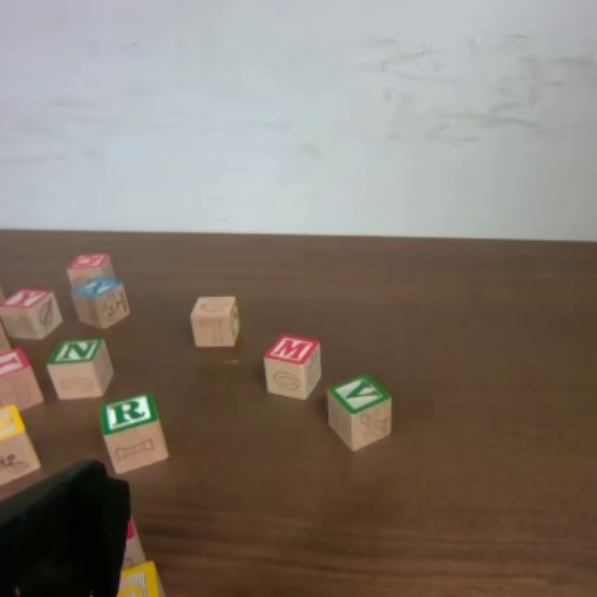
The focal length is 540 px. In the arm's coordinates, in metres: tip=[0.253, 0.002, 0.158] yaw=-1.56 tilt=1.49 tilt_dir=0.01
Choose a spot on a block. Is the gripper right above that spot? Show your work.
Block: at (0, 455)
Spot straight below the gripper: below the image
Offset right in the image ≈ -0.216 m
Offset up in the image ≈ 0.154 m
Image right, in the arm's axes = (cos(yaw), sin(yaw)) = (cos(-1.56), sin(-1.56)) = (0.011, -1.000)
Image up, in the arm's axes = (-sin(yaw), cos(yaw)) = (1.000, 0.011)
Move = offset right · image right + offset up · image up = -0.216 · (0.011, -1.000) + 0.154 · (1.000, 0.011) = (0.152, 0.218) m
Target = tip + move = (0.253, 0.002) + (0.152, 0.218) = (0.405, 0.220) m
Length of the move = √(0.152² + 0.218²) = 0.266 m
Lined up (within 0.02 m)? 0.266 ≥ 0.02, so no
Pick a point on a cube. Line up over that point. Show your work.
Cube: at (80, 364)
Spot straight below the gripper: below the image
Offset right in the image ≈ -0.206 m
Offset up in the image ≈ 0.229 m
Image right, in the arm's axes = (cos(yaw), sin(yaw)) = (cos(-1.56), sin(-1.56)) = (0.011, -1.000)
Image up, in the arm's axes = (-sin(yaw), cos(yaw)) = (1.000, 0.011)
Move = offset right · image right + offset up · image up = -0.206 · (0.011, -1.000) + 0.229 · (1.000, 0.011) = (0.227, 0.209) m
Target = tip + move = (0.253, 0.002) + (0.227, 0.209) = (0.480, 0.211) m
Length of the move = √(0.227² + 0.209²) = 0.309 m
Already lined up (within 0.02 m)? 0.309 ≥ 0.02, so no
